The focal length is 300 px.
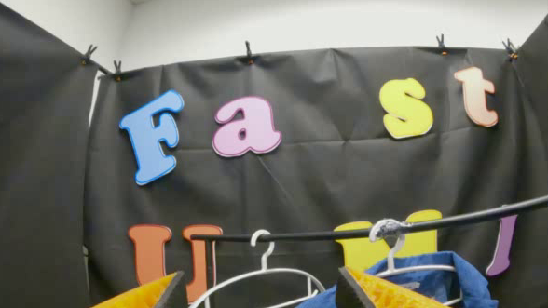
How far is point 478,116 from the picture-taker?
32.38 inches

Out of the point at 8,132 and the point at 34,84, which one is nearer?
the point at 8,132

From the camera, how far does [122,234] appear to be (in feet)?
2.612

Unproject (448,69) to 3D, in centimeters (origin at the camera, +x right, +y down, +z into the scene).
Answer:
(64.3, -34.2, 91.1)

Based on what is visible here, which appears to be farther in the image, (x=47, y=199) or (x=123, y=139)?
(x=123, y=139)

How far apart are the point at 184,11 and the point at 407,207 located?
2.180 meters

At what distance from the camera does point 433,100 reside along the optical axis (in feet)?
2.909

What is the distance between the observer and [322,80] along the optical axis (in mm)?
958

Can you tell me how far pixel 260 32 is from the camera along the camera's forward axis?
1.775 metres

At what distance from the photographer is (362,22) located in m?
1.654

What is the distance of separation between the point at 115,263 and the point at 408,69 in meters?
1.221

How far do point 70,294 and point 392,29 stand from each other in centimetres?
211.8

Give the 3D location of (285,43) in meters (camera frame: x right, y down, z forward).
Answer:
(0.076, -0.768, 1.703)

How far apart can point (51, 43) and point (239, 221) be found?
948 millimetres

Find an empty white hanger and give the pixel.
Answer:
(250,287)

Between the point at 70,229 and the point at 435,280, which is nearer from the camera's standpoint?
the point at 435,280

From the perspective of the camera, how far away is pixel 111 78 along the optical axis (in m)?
1.023

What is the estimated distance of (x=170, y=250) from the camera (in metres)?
0.784
